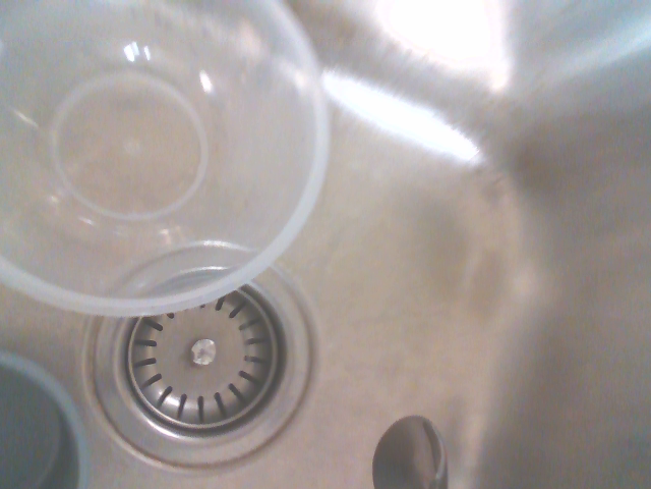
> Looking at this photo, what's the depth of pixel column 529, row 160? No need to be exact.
0.34 meters.
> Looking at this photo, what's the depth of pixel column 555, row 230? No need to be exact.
0.34 meters.
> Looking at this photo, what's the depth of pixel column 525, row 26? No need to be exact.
0.28 meters.
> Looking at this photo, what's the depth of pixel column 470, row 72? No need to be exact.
0.31 meters.
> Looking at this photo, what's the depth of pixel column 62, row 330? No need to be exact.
0.28 meters.
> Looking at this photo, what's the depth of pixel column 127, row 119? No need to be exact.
0.30 meters.
